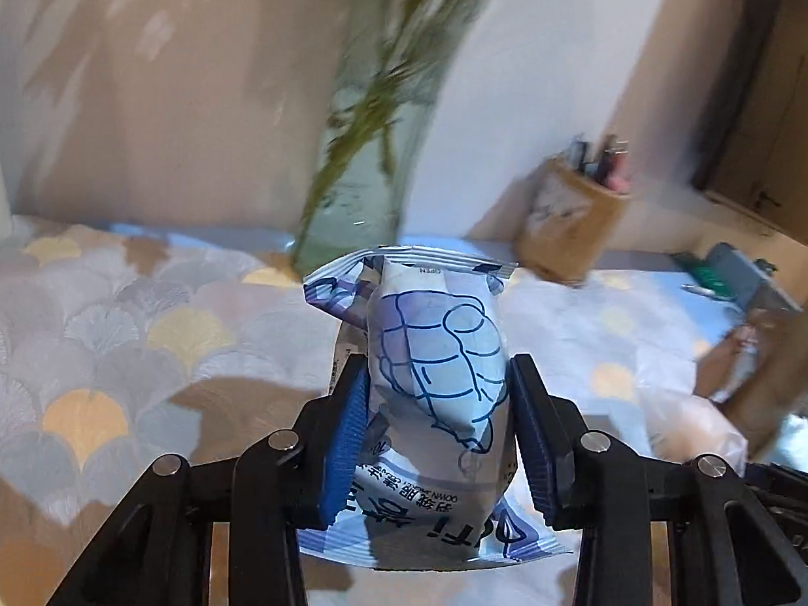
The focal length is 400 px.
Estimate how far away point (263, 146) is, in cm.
30.0
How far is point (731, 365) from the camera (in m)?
0.299
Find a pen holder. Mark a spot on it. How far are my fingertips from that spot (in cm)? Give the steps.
Where the fingertips would meet: pixel (436, 364), depth: about 13.1 cm
Pen holder: pixel (573, 215), depth: about 38.2 cm
Ahead = object depth - fingertip depth = 38.2 - 13.1 = 25.1 cm
Right of the fingertips: about 13.6 cm
Down from the fingertips: about -7.9 cm
Distance = sqrt(ahead^2 + right^2 + down^2) = sqrt(25.1^2 + 13.6^2 + (-7.9)^2) = 29.6 cm
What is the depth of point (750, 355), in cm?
29.9
